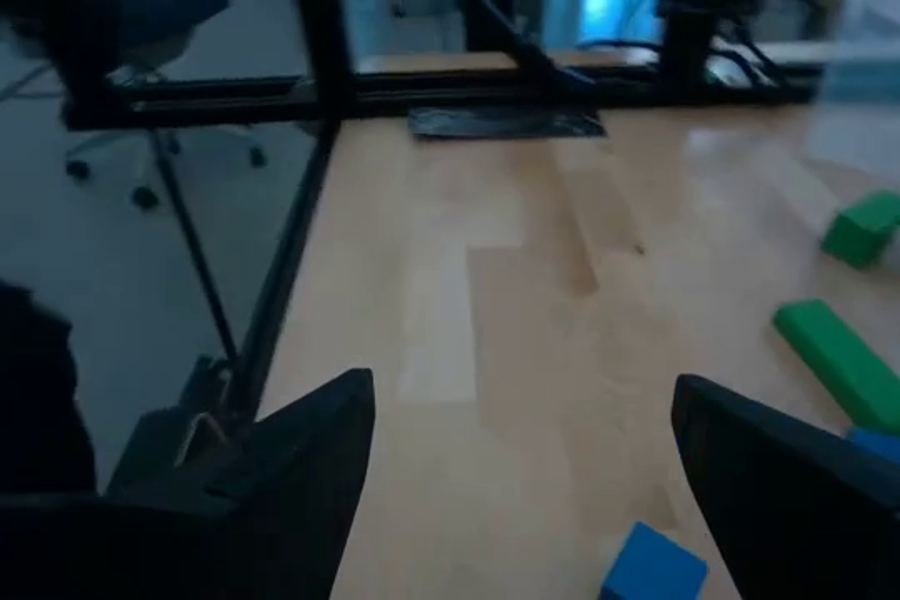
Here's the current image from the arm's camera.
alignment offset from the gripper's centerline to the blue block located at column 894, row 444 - 18.3 cm to the right, 9.1 cm down
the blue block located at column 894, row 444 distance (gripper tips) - 23.2 cm
